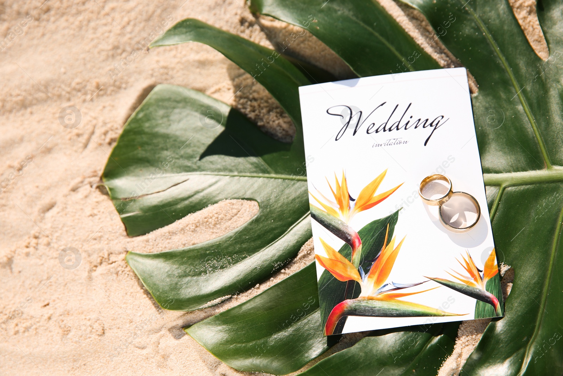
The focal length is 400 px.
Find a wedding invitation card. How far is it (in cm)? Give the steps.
Location: (398, 203)
Edges: (380, 76), (416, 322)
Apparent size = sqrt((416 - 380)^2 + (322 - 76)^2) = 249 px
True size: about 14.5 cm
Depth = focal length * true size / apparent size = 400 * 14.5 / 249 = 23.3 cm
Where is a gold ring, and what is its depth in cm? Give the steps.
Location: (460, 212)
Edges: (443, 223), (476, 201)
Apparent size = sqrt((476 - 443)^2 + (223 - 201)^2) = 40 px
True size: about 2.3 cm
Depth = focal length * true size / apparent size = 400 * 2.3 / 40 = 23.0 cm
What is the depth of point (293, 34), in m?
0.256
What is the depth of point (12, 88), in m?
0.266
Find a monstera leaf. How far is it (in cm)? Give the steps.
Location: (201, 186)
Edges: (149, 95), (255, 283)
Apparent size = sqrt((255 - 149)^2 + (283 - 95)^2) = 216 px
True size: about 12.9 cm
Depth = focal length * true size / apparent size = 400 * 12.9 / 216 = 23.9 cm
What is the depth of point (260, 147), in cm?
24.0
